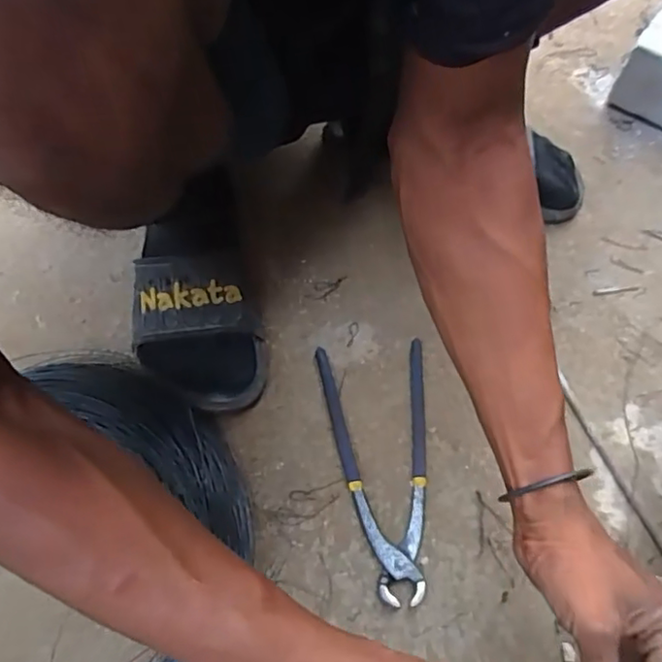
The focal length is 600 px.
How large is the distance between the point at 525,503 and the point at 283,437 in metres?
0.210

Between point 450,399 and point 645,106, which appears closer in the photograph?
point 450,399

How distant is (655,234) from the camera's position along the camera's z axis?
59.4cm

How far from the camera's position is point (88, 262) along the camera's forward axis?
0.579 m

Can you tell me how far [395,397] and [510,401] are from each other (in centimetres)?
17.2

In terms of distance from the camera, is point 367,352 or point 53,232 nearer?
point 367,352

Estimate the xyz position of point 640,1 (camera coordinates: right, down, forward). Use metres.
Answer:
(0.390, -0.416, 0.754)

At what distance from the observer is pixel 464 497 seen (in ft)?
1.567

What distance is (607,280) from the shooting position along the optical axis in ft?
1.876

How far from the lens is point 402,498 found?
1.562 feet

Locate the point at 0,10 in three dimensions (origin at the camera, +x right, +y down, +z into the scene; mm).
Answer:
(-85, -83, 154)

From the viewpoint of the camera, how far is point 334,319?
555mm

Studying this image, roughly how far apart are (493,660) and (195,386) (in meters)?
0.306

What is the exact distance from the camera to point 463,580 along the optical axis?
450 millimetres

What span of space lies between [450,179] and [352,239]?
25.7cm

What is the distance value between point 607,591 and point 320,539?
211mm

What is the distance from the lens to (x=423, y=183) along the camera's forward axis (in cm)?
34.7

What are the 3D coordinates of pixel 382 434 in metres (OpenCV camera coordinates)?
(0.044, 0.087, 0.503)

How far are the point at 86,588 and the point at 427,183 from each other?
0.274 meters

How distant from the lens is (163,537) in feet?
0.952

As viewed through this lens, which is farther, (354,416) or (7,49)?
(354,416)

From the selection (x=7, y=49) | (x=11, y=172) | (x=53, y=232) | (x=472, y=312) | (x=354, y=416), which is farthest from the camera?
(x=53, y=232)

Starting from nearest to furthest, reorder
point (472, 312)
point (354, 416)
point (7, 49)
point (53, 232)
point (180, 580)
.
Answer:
1. point (7, 49)
2. point (180, 580)
3. point (472, 312)
4. point (354, 416)
5. point (53, 232)
